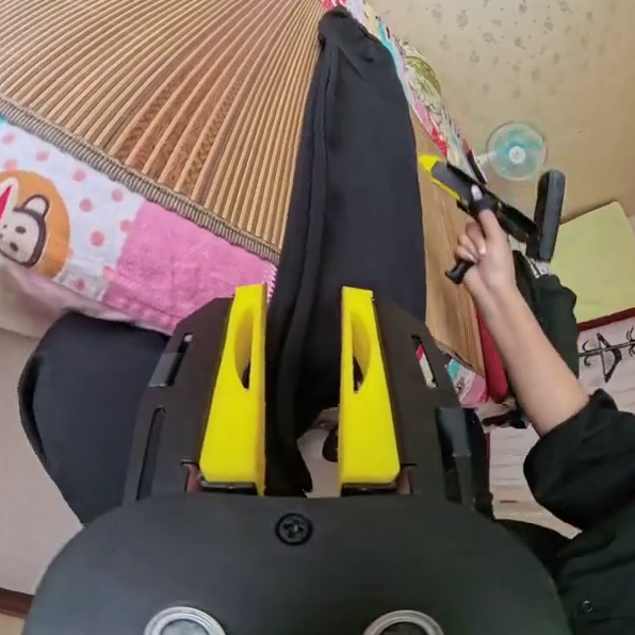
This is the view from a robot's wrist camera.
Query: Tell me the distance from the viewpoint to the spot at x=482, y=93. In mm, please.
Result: 1522 mm or so.
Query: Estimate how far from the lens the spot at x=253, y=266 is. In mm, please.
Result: 284 mm, roughly.
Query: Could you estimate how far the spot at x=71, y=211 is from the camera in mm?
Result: Somewhere near 169 mm.
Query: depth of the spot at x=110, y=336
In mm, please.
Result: The camera is 225 mm from the spot at x=110, y=336.
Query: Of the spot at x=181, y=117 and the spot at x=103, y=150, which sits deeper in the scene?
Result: The spot at x=181, y=117 is more distant.
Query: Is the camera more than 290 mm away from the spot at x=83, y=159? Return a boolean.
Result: false
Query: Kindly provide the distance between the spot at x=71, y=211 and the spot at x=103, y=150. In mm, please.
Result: It comes to 64 mm.
